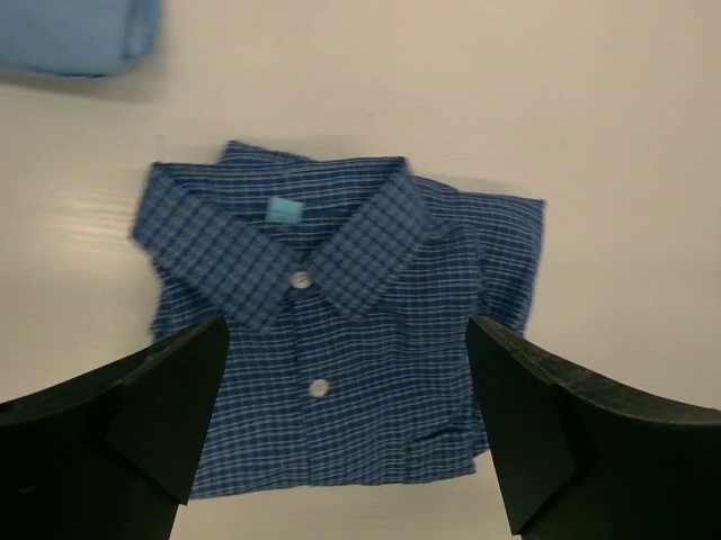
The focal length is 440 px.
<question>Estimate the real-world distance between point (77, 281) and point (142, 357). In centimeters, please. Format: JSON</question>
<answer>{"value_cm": 24.2}</answer>
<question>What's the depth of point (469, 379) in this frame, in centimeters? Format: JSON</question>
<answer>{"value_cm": 33.1}</answer>
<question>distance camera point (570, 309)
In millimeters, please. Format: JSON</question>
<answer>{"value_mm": 408}</answer>
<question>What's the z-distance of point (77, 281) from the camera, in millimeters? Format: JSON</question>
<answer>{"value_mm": 298}</answer>
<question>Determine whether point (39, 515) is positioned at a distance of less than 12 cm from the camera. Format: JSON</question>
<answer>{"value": true}</answer>
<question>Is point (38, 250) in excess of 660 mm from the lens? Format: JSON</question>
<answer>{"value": false}</answer>
